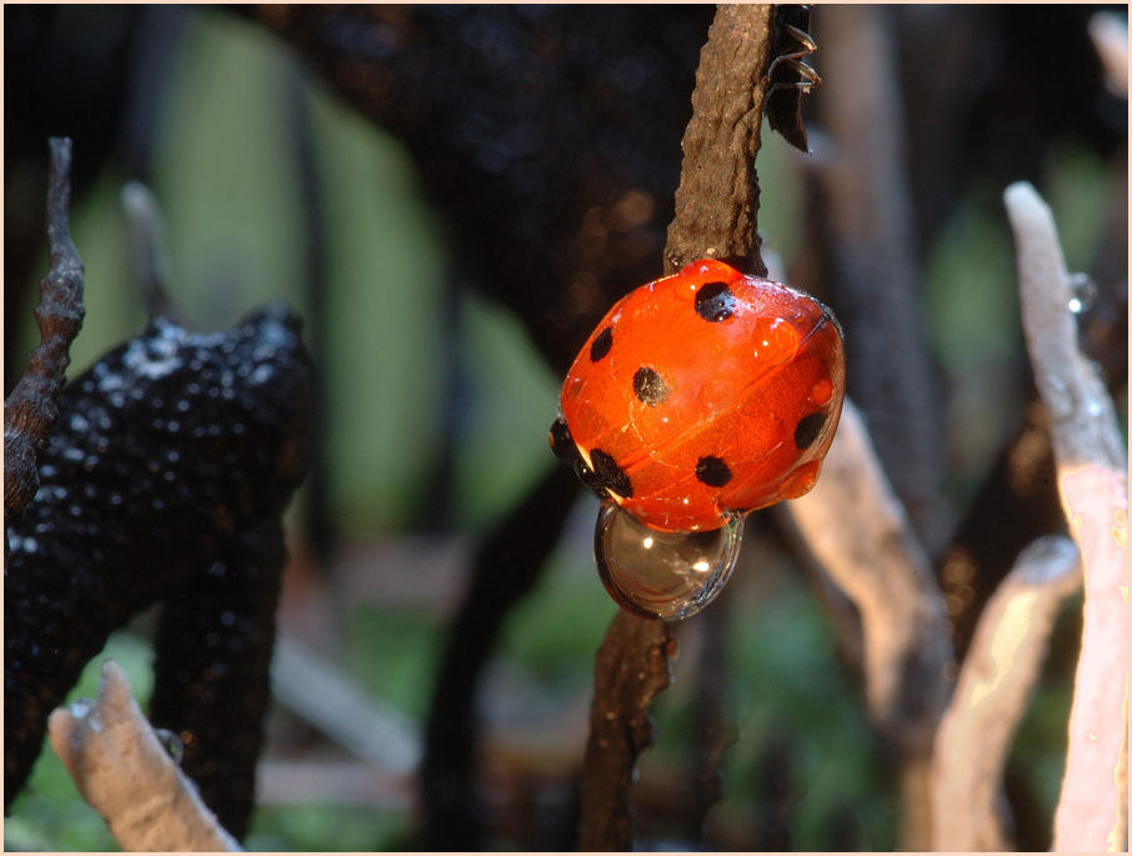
i need the depth for the ladybug @ 702,399
I need it in cm. Number only. 3.2
i need the depth for the surface at 591,154
I need it in cm. Number only. 5.4
i need the depth for the dry stick @ 883,605
I need it in cm. Number only. 5.0
i need the depth for the brown twig @ 691,236
I need it in cm. Number only. 3.5
i need the depth for the surface at 390,39
I need it in cm. Number only. 5.2
i need the depth for the surface at 289,368
I need it in cm. Number only. 4.3
what is distance between the surface at 390,39 and the brown twig @ 691,236
I need it in cm. Number only. 2.1
Could you check if the surface at 550,105 is closer to the camera than 10cm? yes
